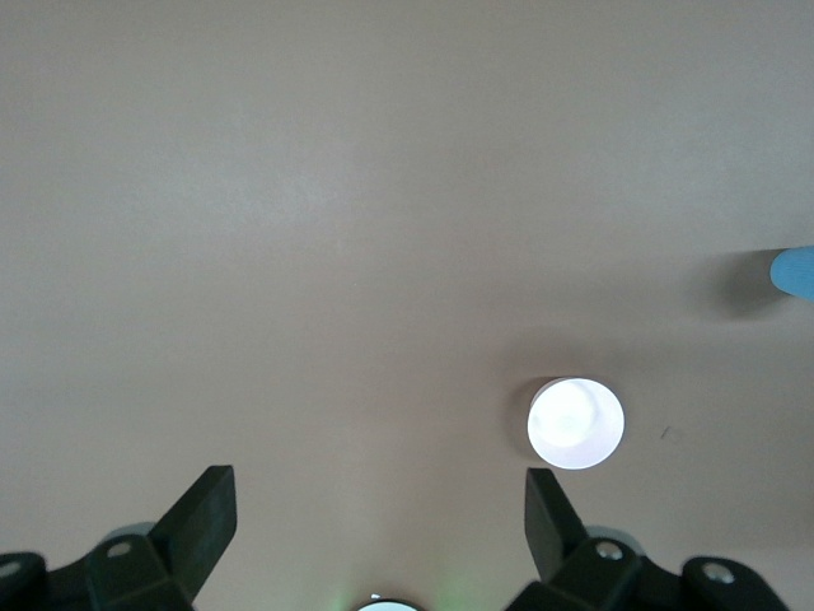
Rotate the picture 90 degrees clockwise. Does the cups near (795,273) end up above or below the white cup near (575,424)?
Below
Suppose someone rolled the white cup near (575,424) directly at the cups near (795,273). Would it head toward the left or right of the photo?
Right
